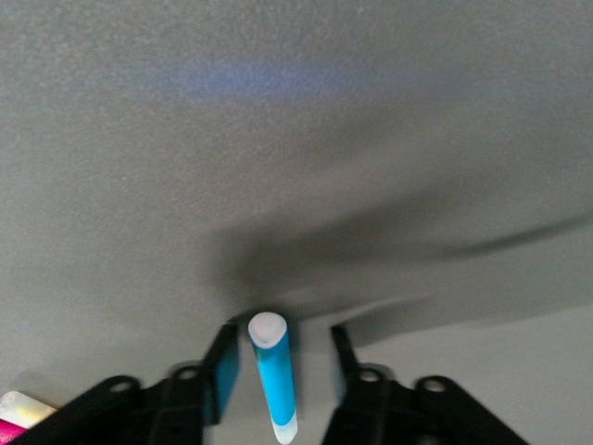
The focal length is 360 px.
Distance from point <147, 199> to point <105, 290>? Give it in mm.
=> 54
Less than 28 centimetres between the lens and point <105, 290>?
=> yes
